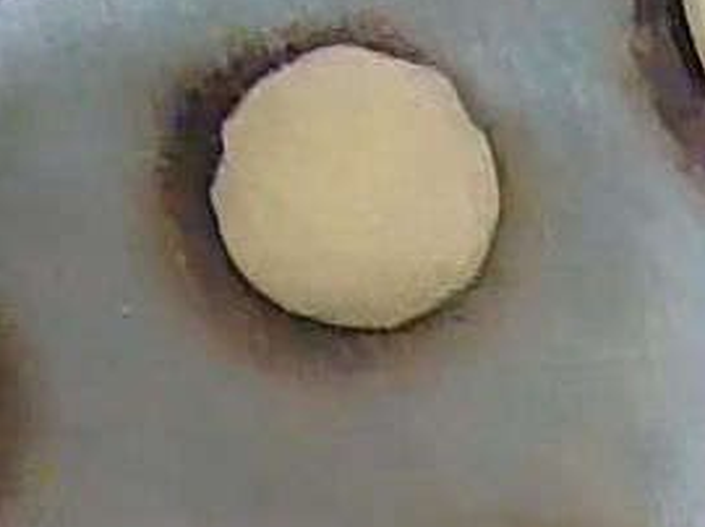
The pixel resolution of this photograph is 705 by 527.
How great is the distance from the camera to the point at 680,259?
0.334 meters

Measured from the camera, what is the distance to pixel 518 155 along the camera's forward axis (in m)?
0.342

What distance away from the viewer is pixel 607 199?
33.8 centimetres

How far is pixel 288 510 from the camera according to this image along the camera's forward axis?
1.055 feet

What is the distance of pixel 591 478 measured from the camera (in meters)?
0.325

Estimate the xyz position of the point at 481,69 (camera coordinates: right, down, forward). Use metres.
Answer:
(0.029, -0.044, 0.347)

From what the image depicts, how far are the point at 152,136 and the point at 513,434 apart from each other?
0.103m

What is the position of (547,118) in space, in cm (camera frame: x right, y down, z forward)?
(4.4, -3.3, 34.3)

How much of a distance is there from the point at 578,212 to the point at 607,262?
13 mm

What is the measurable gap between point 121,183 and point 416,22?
7.6cm

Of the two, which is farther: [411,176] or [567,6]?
[567,6]

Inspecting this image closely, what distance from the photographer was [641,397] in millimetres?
328

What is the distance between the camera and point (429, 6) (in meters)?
0.352

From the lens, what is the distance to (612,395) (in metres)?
0.329

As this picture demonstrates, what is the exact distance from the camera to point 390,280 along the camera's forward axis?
31.3cm

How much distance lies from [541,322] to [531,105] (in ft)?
0.163

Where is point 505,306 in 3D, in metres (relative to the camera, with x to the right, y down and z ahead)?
(0.034, 0.009, 0.334)

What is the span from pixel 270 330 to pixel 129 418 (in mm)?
35
